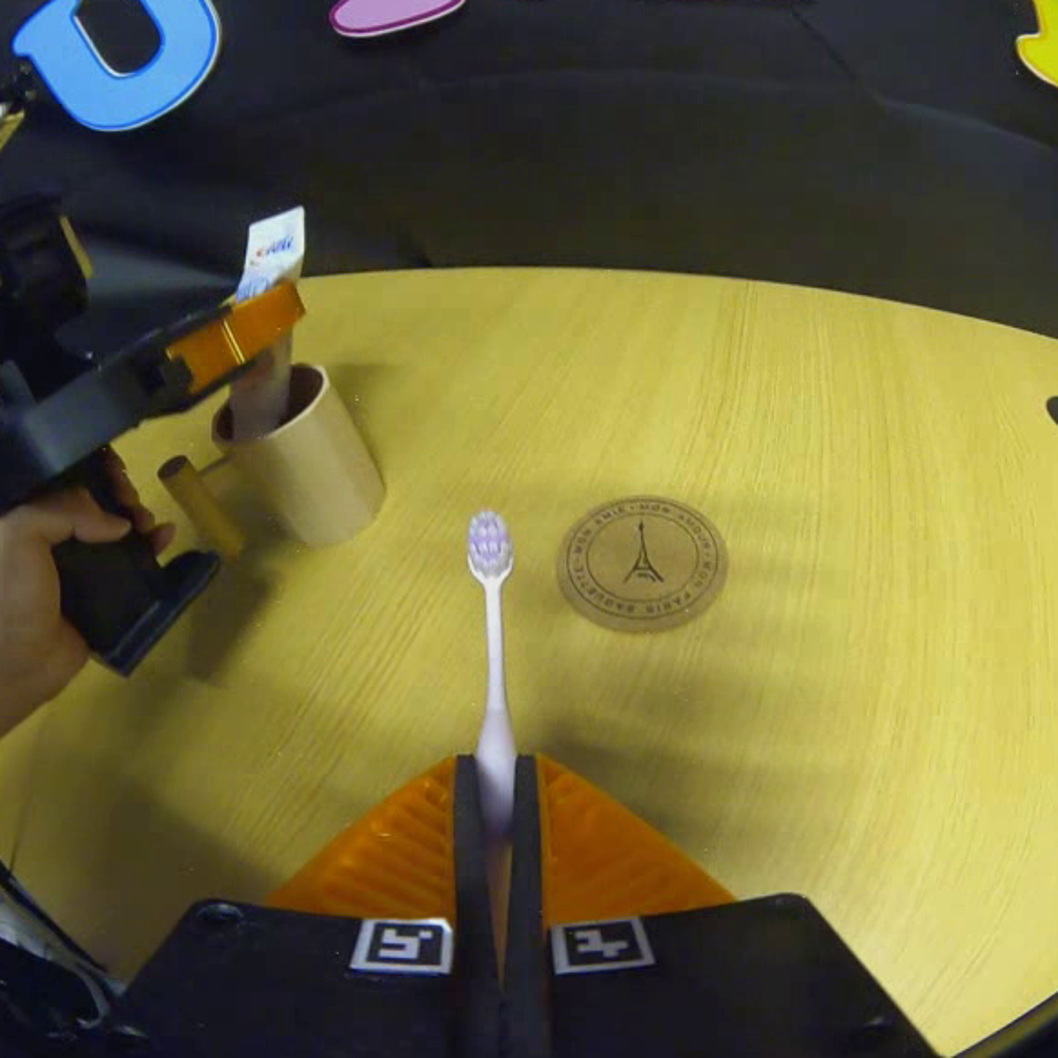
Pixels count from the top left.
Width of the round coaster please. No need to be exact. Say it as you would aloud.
nine centimetres
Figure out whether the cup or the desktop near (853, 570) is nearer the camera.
the desktop
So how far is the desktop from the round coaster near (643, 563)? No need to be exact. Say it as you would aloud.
twelve centimetres
